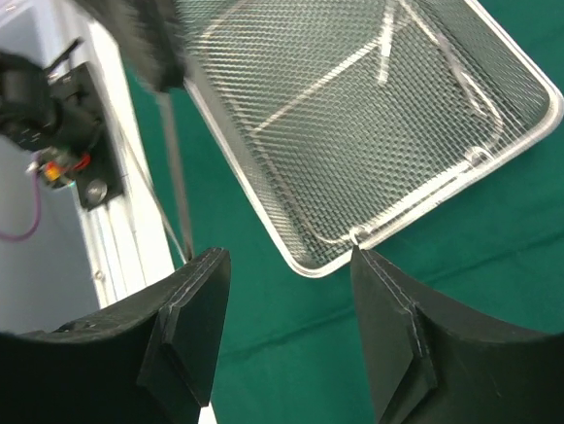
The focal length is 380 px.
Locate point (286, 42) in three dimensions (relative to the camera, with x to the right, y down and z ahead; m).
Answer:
(0.006, -0.192, 0.428)

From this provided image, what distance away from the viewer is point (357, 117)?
39.2 cm

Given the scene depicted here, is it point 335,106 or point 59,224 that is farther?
point 59,224

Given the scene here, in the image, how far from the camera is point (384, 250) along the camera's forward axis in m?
0.370

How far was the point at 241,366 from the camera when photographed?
1.347ft

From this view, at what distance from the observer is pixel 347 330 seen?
0.376 meters

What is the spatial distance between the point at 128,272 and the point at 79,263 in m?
0.083

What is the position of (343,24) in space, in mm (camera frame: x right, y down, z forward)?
(66, -203, 407)

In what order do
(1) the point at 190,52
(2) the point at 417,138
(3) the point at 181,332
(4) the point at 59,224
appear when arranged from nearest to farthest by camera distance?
(3) the point at 181,332 < (2) the point at 417,138 < (1) the point at 190,52 < (4) the point at 59,224

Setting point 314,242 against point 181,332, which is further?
point 314,242

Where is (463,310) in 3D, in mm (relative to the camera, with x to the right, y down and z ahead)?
(40, 22, 83)

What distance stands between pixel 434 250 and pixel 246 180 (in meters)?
0.187

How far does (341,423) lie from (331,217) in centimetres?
20.0

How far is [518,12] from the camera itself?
0.348 metres

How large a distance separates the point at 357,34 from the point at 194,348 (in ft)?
1.272

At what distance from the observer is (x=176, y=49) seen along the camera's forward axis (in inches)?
4.10

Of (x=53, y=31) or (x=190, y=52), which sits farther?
(x=53, y=31)

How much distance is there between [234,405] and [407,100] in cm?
36.2

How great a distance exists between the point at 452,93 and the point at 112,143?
0.412 m

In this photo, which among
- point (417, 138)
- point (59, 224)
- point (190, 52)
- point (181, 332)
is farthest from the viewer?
point (59, 224)

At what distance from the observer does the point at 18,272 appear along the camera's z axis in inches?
21.26

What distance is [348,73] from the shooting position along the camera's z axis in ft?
1.309

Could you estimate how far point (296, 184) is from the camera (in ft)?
1.336
